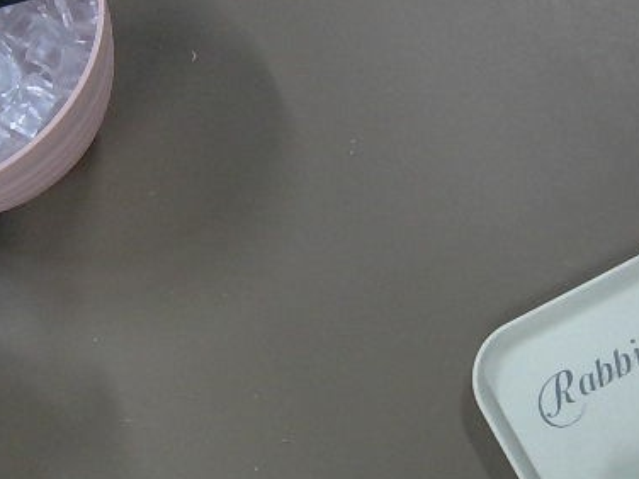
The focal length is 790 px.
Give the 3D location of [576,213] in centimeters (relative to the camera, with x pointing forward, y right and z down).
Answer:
(46.4, 15.1, -1.5)

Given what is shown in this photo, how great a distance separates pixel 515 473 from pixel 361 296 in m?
0.130

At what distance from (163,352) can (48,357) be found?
6.8 centimetres

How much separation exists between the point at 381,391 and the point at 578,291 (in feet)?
0.404

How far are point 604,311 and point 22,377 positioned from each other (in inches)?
13.19

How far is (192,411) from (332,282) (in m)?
0.108

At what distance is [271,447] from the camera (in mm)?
431

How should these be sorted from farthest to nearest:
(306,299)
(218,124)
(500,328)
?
(218,124) > (306,299) > (500,328)

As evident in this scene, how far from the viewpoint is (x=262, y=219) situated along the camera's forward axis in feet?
1.576

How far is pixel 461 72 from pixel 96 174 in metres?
0.238

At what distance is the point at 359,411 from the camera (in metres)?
0.434

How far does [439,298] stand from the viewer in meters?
0.453

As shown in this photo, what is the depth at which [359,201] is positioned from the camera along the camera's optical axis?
1.571 feet

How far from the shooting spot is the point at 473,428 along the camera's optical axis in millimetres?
425

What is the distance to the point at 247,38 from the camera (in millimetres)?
527

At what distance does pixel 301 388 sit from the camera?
0.442 metres

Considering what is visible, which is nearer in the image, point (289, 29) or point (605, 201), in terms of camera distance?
point (605, 201)

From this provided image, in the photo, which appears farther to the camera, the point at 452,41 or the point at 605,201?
the point at 452,41

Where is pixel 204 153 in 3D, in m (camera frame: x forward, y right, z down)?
(0.500, -0.072, -0.053)

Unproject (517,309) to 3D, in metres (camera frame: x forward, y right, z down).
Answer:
(0.446, 0.113, 0.040)

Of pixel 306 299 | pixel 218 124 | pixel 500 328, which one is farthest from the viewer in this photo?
pixel 218 124

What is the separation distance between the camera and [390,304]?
0.454 meters

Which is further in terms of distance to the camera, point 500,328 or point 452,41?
point 452,41
